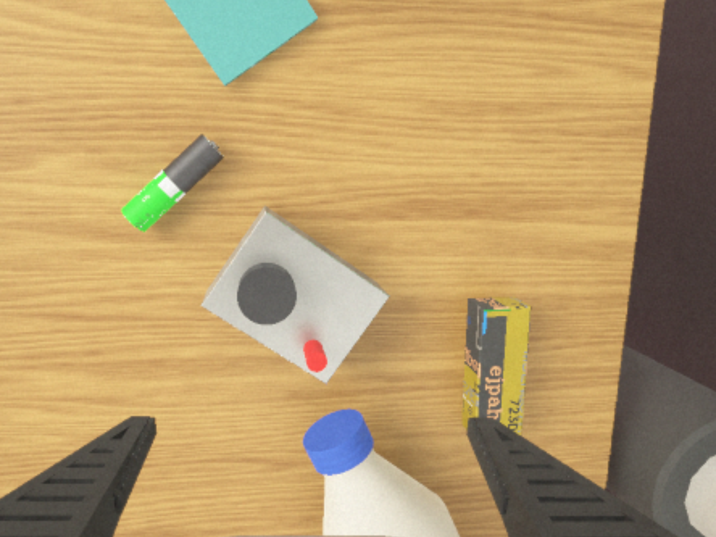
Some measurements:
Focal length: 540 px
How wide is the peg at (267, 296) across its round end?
Approx. 25 mm
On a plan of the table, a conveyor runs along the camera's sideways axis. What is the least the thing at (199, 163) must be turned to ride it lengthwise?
Approx. 41°
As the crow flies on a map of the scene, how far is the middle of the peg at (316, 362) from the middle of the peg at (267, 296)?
Approx. 34 mm
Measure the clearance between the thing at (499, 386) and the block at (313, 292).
Approx. 49 mm
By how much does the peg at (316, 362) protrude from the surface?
Approx. 16 mm
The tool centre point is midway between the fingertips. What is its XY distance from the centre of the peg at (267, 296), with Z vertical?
Approx. 8 mm
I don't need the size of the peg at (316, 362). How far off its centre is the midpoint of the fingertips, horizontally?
Approx. 31 mm
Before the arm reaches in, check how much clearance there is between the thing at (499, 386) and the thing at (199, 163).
Approx. 140 mm
